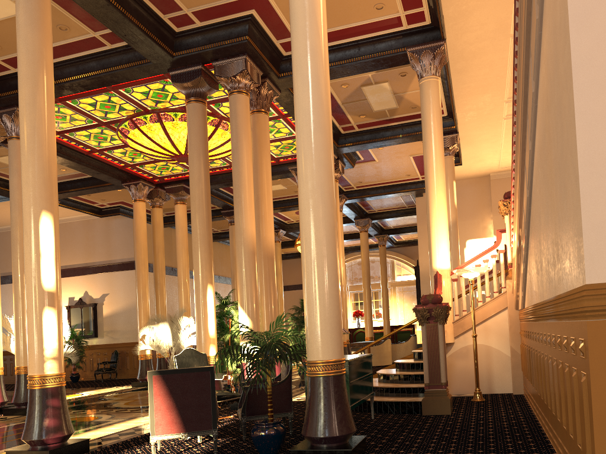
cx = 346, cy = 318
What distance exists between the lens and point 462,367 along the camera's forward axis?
862cm

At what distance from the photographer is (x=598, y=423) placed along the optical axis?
2.81m

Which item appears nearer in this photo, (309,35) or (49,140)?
(309,35)

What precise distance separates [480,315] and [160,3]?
6.89m

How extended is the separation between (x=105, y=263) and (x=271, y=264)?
41.2 feet

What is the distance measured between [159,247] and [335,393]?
1259 centimetres

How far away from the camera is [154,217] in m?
15.6

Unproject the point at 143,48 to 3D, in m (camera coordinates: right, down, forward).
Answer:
(-3.25, -4.30, 8.20)

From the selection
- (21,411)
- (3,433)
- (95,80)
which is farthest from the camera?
(21,411)

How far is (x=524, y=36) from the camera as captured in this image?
454 cm

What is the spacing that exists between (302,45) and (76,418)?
7.17m

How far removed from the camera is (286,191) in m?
17.9

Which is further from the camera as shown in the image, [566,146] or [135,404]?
[135,404]

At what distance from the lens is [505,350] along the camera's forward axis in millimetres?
8443

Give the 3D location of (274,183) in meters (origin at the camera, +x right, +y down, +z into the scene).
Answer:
(-2.33, -4.43, 16.85)

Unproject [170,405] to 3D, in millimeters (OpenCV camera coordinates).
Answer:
(-1698, 865, 5093)

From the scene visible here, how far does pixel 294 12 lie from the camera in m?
4.80

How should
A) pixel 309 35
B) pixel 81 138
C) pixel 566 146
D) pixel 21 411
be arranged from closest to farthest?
pixel 566 146
pixel 309 35
pixel 21 411
pixel 81 138

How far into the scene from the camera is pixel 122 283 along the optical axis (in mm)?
19140

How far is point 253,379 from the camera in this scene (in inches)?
180

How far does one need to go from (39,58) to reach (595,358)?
6.34 m

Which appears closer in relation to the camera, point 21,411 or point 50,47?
point 50,47

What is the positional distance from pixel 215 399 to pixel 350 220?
1785 cm
